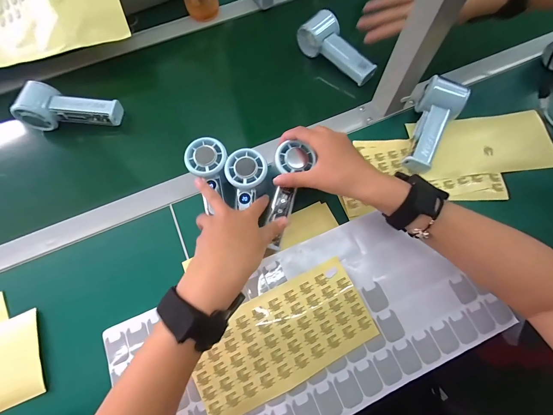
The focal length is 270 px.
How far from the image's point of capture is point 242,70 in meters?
0.97

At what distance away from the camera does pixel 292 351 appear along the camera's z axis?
0.32 m

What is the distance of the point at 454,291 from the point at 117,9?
681 mm

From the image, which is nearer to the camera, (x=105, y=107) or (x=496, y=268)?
(x=496, y=268)

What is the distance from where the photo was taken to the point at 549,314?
0.844 ft

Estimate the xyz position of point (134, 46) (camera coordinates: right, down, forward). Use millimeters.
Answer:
(-299, -338, 576)

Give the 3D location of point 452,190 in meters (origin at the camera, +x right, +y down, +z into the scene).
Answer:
(0.269, -0.027, 0.419)

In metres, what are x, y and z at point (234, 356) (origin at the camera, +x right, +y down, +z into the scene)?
(-0.049, 0.174, 0.320)

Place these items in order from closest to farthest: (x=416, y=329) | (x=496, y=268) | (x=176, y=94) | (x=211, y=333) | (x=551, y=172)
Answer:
(x=211, y=333)
(x=496, y=268)
(x=416, y=329)
(x=551, y=172)
(x=176, y=94)

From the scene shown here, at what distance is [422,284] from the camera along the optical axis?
354mm

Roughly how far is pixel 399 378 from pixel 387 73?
41.1 cm

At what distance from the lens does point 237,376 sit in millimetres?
315

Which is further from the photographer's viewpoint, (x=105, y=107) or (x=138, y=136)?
(x=138, y=136)

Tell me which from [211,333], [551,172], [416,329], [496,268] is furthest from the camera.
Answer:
[551,172]

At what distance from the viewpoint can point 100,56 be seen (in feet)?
1.86

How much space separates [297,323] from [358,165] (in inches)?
7.97

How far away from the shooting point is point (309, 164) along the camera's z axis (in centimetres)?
37.7

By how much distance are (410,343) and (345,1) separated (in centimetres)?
71.1

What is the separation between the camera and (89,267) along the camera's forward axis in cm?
43.2

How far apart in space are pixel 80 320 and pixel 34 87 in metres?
0.38

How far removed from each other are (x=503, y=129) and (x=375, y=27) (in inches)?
11.96

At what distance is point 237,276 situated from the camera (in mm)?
247
